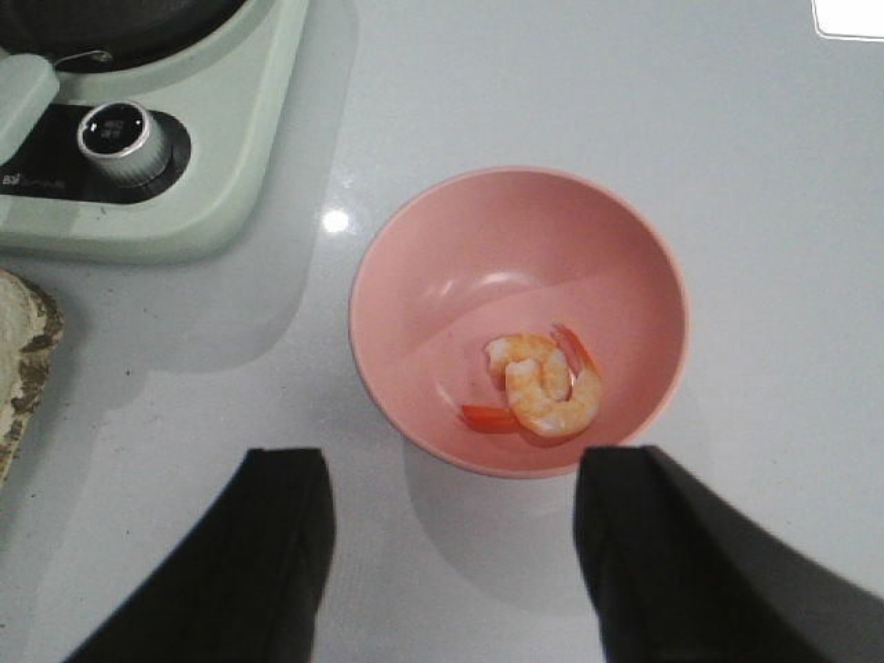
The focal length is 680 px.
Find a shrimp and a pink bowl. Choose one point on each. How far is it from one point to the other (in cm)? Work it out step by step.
Shrimp: at (547, 387), depth ≈ 29.9 cm
Pink bowl: at (415, 275), depth ≈ 30.7 cm
Gap in the image plane ≈ 7.7 cm
Depth gap = 30.7 − 29.9 = 0.8 cm
Distance = √(gap in the image plane² + depth gap²) = √(7.7² + 0.8²) = 7.7 cm
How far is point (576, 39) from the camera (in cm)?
40.4
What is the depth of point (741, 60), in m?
0.39
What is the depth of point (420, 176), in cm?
37.1
